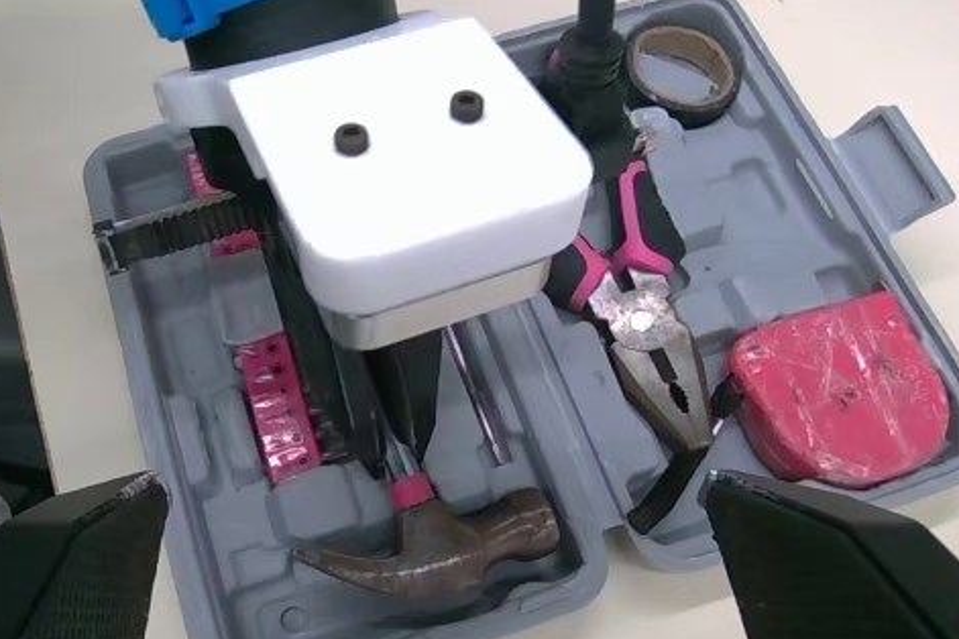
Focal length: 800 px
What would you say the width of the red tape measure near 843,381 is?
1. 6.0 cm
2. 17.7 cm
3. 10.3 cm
1. 6.0 cm
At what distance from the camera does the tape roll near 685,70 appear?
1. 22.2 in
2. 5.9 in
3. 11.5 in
3. 11.5 in
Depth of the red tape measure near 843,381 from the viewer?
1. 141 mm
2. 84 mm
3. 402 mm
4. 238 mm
4. 238 mm
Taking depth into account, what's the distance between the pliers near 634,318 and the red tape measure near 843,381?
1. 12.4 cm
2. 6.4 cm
2. 6.4 cm
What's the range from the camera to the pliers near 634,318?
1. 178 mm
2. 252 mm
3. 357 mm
2. 252 mm
